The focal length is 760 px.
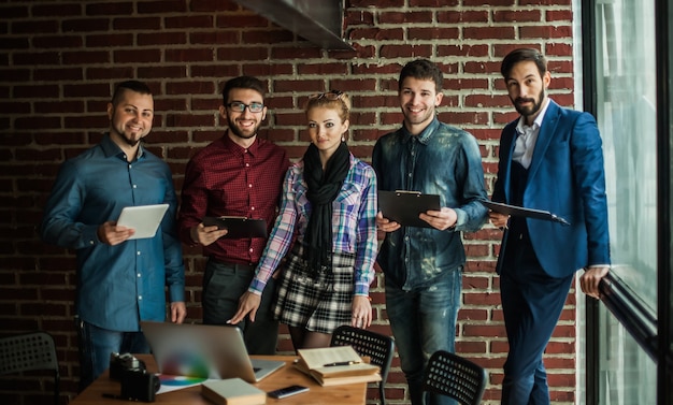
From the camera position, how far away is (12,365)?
304 centimetres

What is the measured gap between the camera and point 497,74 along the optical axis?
3.95m

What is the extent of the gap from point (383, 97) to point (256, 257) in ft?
3.90

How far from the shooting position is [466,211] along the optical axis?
10.3 ft

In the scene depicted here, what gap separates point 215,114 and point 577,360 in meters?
2.37

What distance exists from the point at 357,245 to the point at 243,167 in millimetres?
635

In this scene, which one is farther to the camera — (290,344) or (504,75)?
(290,344)

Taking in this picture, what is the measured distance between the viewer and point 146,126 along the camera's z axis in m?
3.34

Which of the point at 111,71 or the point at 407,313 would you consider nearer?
the point at 407,313

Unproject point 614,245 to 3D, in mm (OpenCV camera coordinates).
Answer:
(1311, 203, 3568)

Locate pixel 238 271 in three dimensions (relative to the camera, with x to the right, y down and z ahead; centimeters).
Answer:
(-44, 31, 338)

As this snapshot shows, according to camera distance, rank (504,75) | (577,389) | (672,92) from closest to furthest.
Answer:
(672,92) < (504,75) < (577,389)

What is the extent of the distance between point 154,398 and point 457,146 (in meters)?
1.66

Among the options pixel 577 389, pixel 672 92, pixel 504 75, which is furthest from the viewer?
pixel 577 389

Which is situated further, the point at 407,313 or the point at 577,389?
the point at 577,389

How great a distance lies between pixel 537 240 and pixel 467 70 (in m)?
1.31

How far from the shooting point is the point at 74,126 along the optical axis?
4.19 meters

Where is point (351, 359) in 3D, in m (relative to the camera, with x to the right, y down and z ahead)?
(0.05, 0.52, 2.48)

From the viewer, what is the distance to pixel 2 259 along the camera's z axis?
4273 millimetres

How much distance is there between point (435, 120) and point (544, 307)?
35.9 inches

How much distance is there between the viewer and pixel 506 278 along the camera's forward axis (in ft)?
10.2

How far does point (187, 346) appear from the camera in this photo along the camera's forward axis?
2.38 metres

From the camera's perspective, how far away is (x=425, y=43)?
13.0ft
